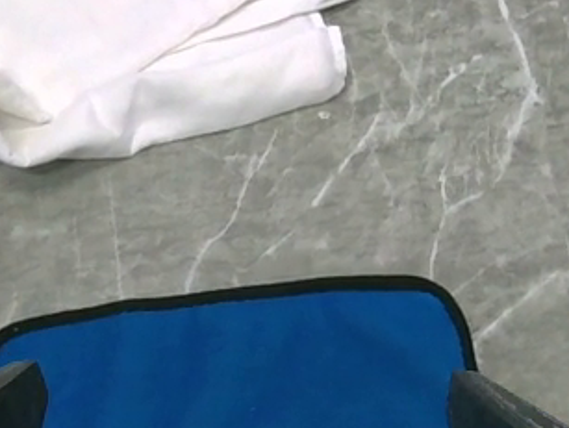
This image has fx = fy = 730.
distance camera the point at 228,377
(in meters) About 0.396 m
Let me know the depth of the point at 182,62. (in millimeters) About 474 mm
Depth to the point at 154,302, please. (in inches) About 16.3 in
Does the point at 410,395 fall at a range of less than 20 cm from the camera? No
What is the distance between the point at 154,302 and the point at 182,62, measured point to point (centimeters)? About 15.9 cm
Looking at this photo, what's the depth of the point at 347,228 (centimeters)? About 44.9 cm
